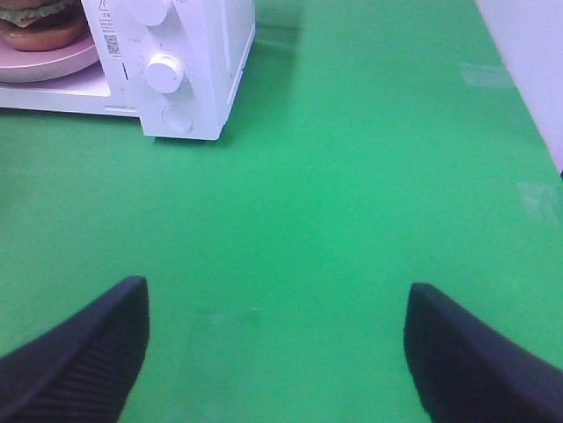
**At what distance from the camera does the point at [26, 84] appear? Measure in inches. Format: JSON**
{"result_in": 20.7}

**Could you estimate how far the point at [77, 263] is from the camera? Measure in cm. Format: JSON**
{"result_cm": 42.0}

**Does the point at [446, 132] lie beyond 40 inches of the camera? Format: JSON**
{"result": false}

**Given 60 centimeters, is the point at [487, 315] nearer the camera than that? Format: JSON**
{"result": true}

